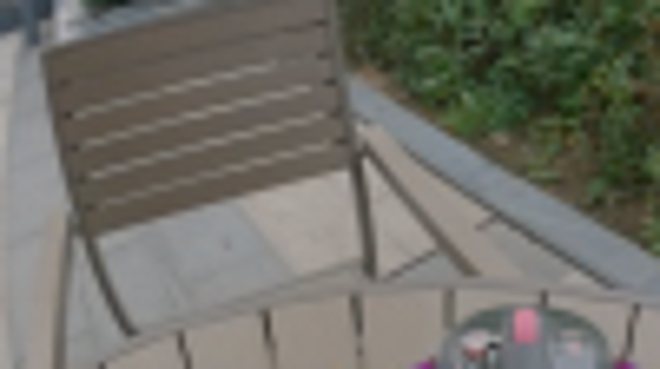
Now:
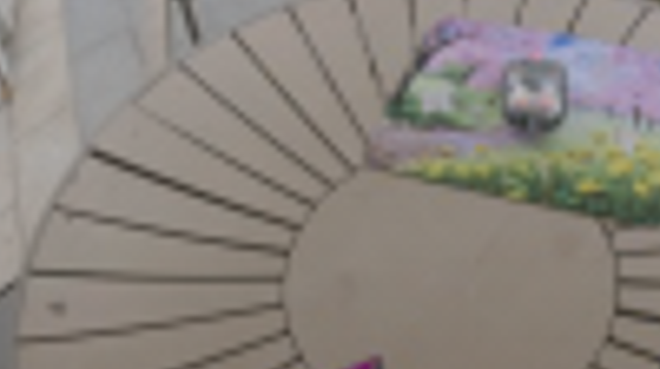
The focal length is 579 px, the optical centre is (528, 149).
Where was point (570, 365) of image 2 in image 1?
out of view
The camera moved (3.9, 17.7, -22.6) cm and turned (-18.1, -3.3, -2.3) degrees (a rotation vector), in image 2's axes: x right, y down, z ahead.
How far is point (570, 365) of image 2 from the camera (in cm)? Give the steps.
Match in image 1: out of view, so can't triangulate
Estimated depth ≈ 37.8 cm
